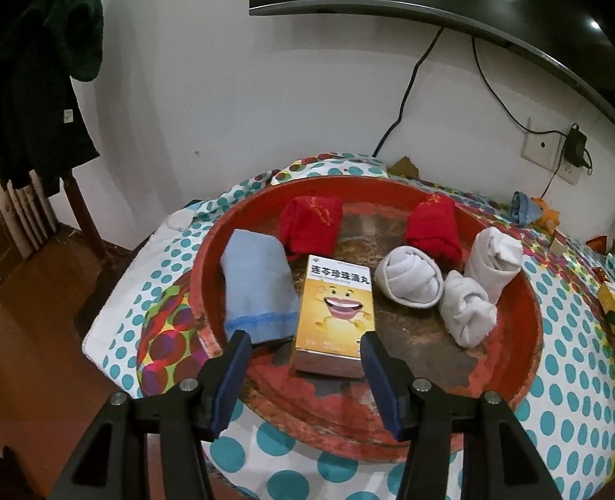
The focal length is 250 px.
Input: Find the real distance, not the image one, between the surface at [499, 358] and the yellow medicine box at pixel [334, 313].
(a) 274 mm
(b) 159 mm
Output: b
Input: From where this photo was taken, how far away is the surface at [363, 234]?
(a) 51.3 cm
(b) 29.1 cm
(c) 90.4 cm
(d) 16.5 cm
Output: b
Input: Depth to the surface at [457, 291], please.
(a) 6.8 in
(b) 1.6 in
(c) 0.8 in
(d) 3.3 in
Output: a
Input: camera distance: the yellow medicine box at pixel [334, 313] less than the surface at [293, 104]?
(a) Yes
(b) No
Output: a
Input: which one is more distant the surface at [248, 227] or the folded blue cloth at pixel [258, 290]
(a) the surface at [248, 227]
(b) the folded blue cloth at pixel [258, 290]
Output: a
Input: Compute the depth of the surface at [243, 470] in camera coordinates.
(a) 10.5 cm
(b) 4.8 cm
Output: a
